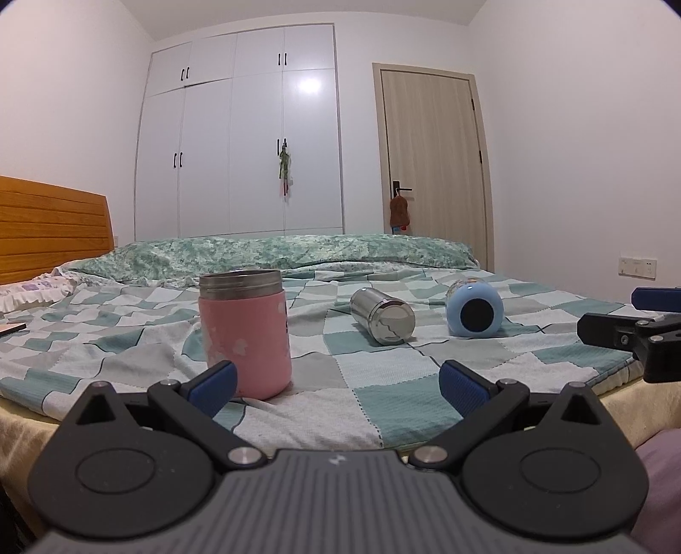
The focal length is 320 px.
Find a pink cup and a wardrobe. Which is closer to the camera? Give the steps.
Pink cup: pixel (245, 332), depth ≈ 25.4 cm
Wardrobe: pixel (239, 149), depth ≈ 220.6 cm
Depths: 25.4 < 220.6
Answer: pink cup
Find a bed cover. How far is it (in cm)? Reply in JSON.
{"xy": [382, 383], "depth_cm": 28.4}
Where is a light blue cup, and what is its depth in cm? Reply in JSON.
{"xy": [474, 308], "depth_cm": 39.2}
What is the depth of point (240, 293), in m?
0.25
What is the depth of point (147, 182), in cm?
218.7
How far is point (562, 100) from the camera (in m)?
1.32
